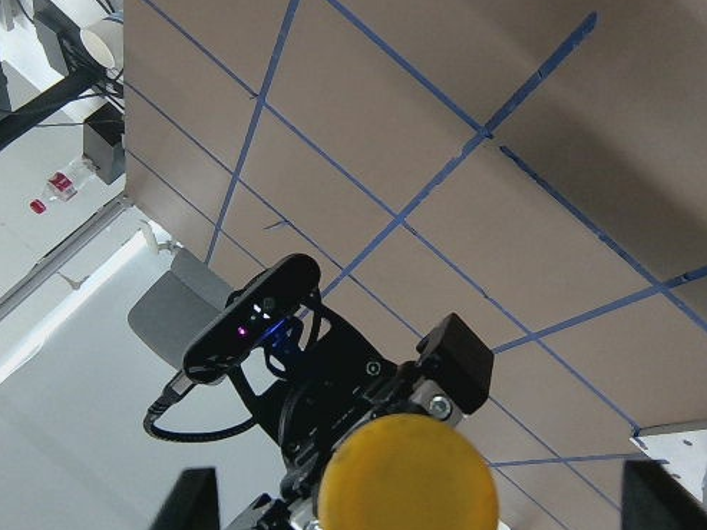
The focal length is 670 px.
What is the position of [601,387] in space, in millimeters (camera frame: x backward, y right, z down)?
(-876, 326, 161)

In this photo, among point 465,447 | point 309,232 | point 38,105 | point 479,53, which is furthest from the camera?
point 38,105

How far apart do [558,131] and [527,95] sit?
4.4 centimetres

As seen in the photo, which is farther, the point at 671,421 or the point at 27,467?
the point at 27,467

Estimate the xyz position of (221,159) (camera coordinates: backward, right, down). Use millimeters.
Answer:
(-1070, -212, -169)

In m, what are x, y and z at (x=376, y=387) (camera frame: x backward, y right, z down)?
(-0.315, 0.011, 0.057)

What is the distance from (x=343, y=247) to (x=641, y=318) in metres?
0.46

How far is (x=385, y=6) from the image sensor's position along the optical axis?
0.62 metres

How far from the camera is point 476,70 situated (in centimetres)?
60.8

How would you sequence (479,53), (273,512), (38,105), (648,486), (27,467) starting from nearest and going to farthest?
(648,486) → (273,512) → (479,53) → (38,105) → (27,467)

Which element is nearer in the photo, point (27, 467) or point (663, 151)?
point (663, 151)

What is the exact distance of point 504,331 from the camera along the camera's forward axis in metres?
0.92

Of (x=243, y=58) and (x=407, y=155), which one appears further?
(x=243, y=58)

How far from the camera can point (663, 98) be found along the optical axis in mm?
512

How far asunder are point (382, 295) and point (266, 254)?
28.2 cm

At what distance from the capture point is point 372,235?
95.4 cm

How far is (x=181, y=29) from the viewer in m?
0.86

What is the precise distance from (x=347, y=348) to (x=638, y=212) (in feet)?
1.30

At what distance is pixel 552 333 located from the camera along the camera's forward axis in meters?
0.85

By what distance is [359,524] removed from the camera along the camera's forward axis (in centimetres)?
15.2

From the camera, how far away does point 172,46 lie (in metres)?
0.91

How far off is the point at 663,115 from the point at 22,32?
1.26 metres

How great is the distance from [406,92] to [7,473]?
2.04 m
